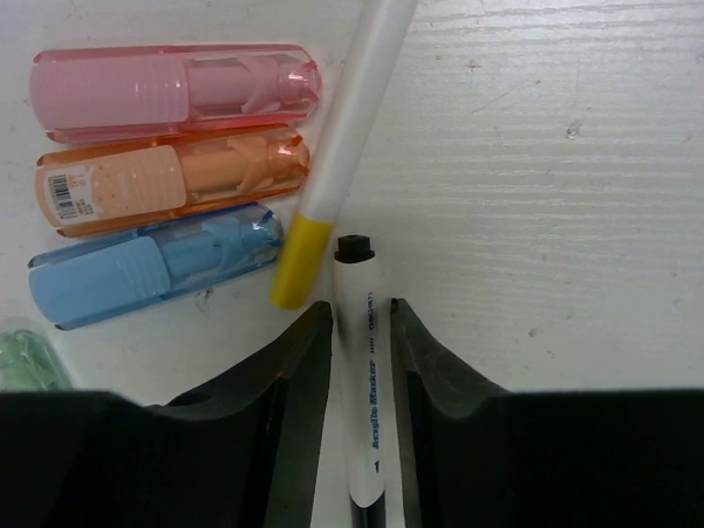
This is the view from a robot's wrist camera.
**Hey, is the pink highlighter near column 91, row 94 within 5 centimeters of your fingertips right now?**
no

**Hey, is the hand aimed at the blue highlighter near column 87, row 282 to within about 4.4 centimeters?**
no

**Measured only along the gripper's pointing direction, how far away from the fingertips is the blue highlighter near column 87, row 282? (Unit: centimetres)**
~0.5 centimeters

